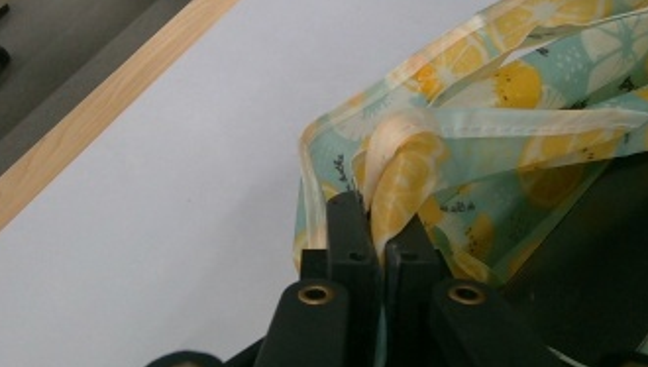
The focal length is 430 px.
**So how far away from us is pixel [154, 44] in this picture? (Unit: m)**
approx. 0.418m

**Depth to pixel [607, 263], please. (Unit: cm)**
approx. 16.5cm

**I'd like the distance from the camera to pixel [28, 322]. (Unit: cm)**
approx. 27.0cm

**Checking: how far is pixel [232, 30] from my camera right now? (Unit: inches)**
approx. 14.9in

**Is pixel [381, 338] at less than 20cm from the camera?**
yes

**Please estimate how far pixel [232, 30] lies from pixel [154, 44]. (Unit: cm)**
approx. 9.3cm

